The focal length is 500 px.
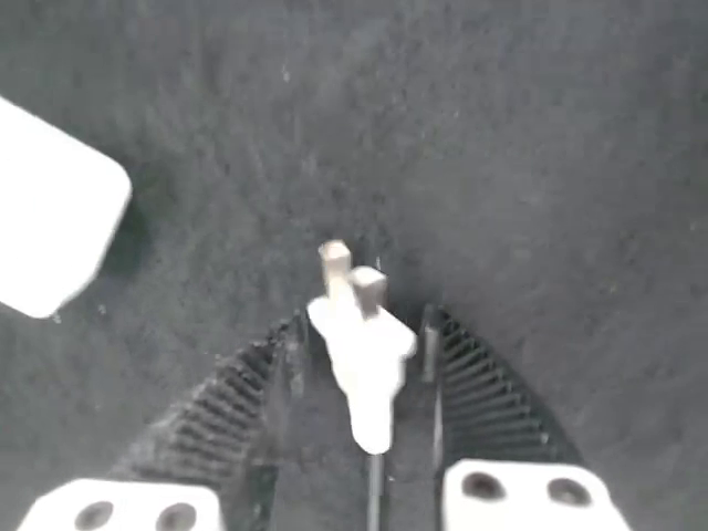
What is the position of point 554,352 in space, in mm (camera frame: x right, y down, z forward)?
(52, 23, 126)

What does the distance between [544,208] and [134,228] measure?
9.0 cm

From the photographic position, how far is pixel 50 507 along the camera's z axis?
7.1cm

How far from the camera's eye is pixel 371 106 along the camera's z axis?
0.331 ft

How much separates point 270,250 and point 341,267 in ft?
0.055

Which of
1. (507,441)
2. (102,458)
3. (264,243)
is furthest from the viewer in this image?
(102,458)

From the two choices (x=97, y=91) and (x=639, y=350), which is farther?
(x=639, y=350)

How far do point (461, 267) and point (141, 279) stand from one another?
0.241ft

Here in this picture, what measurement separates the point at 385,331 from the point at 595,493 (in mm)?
48

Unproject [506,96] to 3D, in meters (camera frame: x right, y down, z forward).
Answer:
(0.032, -0.032, 0.101)

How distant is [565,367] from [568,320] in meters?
0.014

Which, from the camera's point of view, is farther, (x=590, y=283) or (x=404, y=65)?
(x=590, y=283)

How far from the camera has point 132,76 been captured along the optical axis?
0.098 meters

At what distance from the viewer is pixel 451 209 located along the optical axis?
0.110m

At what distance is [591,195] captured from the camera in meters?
0.110

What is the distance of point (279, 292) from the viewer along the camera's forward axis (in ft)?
0.383

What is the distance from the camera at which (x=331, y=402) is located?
0.130m

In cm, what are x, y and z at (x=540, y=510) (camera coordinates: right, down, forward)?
(2.7, 3.6, 7.1)

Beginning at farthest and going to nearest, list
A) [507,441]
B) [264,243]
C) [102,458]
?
[102,458], [264,243], [507,441]

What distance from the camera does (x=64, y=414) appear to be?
0.129 m

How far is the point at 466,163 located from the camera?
4.17 inches

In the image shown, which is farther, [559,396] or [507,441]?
[559,396]

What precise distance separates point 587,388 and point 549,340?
0.019 metres
